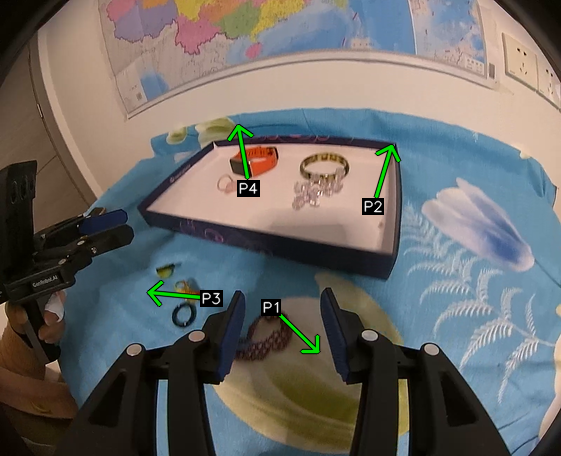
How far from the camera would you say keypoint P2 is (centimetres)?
23.0 centimeters
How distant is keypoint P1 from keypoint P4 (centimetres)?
42.3 centimeters
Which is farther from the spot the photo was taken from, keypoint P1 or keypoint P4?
Keypoint P4
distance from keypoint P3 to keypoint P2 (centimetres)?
32.6 centimeters
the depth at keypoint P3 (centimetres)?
18.1 centimeters
